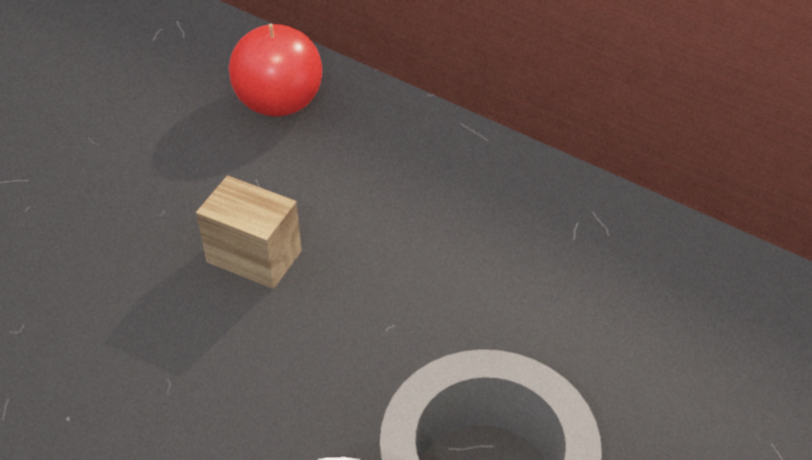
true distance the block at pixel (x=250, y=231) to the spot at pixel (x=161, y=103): 19.3 centimetres
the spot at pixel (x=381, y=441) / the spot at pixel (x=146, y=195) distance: 27.5 centimetres
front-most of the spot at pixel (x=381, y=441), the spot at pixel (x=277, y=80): the spot at pixel (x=381, y=441)
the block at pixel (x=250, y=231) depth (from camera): 63.0 centimetres
